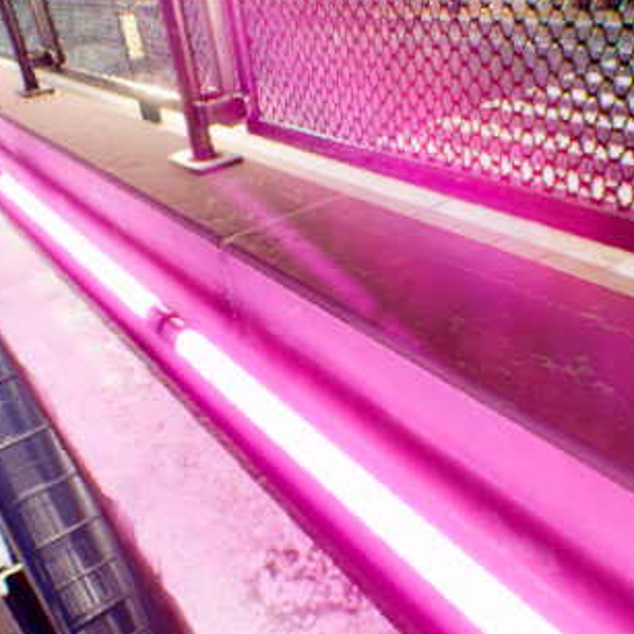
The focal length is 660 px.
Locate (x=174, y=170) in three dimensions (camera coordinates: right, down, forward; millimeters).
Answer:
(-561, -579, 2629)

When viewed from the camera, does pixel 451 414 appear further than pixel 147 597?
No

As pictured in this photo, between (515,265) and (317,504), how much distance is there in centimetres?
104

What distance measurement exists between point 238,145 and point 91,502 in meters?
3.63

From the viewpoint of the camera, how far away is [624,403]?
1132mm

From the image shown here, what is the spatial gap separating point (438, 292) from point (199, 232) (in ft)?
2.86

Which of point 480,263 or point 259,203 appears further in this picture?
point 259,203

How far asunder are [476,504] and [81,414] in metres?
1.78

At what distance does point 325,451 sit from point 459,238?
707 millimetres

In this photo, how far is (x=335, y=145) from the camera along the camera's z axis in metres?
2.15

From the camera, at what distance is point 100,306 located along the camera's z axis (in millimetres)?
3803

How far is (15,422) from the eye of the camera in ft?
43.1

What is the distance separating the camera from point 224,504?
6.91ft

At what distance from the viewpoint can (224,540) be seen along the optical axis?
1985 millimetres

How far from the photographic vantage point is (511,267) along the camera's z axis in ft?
5.25

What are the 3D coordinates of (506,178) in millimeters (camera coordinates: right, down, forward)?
(479, -348, 1653)

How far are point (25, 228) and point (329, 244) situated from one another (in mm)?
3808

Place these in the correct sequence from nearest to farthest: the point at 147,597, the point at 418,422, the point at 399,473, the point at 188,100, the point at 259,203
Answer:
the point at 418,422 < the point at 399,473 < the point at 259,203 < the point at 188,100 < the point at 147,597

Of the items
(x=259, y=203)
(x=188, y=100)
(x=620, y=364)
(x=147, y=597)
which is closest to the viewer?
(x=620, y=364)

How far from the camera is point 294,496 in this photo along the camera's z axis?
7.56 feet

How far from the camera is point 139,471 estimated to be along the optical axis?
229 cm

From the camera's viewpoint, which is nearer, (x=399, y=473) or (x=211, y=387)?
(x=399, y=473)

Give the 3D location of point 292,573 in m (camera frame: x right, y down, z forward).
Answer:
(-0.07, 0.72, 1.85)
